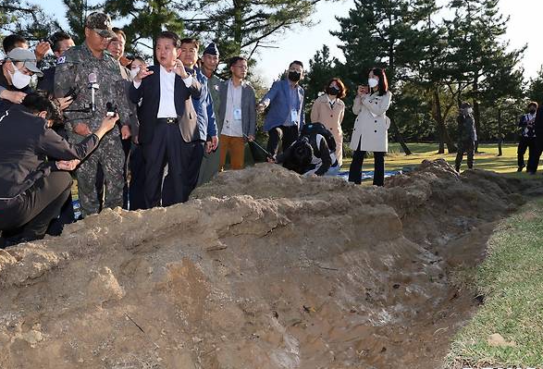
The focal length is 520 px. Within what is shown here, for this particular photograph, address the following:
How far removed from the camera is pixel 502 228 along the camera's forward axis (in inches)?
209

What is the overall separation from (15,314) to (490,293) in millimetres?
2967

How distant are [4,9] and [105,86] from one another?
11644 mm

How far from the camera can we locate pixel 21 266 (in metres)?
2.73

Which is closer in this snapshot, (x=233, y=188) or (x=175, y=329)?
(x=175, y=329)

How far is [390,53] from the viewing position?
27330 mm

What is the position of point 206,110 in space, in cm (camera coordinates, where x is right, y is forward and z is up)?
(-67, 538, 76)

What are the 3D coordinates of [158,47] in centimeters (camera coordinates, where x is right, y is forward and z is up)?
(-94, 436, 114)

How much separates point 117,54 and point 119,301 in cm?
318

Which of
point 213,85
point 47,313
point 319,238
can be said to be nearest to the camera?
point 47,313

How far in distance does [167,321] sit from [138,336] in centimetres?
20

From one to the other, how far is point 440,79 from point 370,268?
26.3 m

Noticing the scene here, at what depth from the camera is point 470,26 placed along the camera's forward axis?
1143 inches

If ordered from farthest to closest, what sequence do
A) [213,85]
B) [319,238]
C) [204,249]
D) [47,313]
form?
[213,85]
[319,238]
[204,249]
[47,313]

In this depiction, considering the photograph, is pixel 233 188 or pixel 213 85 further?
pixel 213 85

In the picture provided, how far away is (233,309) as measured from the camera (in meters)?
3.12

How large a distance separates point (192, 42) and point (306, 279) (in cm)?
334

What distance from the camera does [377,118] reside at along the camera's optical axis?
23.8ft

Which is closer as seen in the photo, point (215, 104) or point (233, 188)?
point (233, 188)

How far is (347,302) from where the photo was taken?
3.63m

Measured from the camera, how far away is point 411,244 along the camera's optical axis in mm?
5059

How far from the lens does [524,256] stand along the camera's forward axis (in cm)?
419

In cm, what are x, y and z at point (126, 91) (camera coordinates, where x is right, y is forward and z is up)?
(-128, 462, 82)
